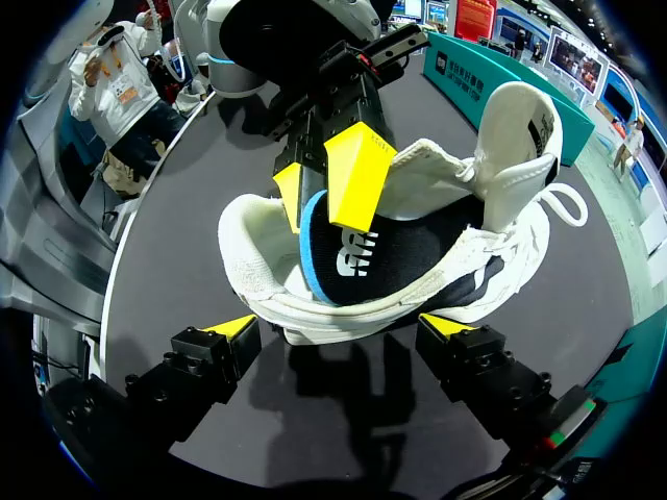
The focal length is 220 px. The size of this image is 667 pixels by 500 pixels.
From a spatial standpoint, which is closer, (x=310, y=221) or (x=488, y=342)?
(x=488, y=342)

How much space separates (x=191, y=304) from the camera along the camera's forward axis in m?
0.19

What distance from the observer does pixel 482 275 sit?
120mm

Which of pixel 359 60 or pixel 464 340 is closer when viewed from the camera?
pixel 464 340

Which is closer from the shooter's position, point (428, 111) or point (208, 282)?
point (208, 282)

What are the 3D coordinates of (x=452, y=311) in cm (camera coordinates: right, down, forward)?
(8.6, 5.5, 14.5)

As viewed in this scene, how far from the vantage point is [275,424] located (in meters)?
0.13

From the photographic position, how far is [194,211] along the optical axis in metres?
0.25

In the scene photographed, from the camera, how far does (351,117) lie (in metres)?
0.08

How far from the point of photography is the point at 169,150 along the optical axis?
0.36 m

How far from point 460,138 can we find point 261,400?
432mm

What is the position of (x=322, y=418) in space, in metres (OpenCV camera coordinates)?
(-0.013, 0.145, 0.136)

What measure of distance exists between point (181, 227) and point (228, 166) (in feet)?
0.38

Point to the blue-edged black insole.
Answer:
(361,255)

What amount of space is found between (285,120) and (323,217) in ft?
0.28

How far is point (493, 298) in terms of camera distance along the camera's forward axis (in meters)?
0.14

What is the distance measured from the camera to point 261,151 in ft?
0.98

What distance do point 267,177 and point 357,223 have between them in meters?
0.22
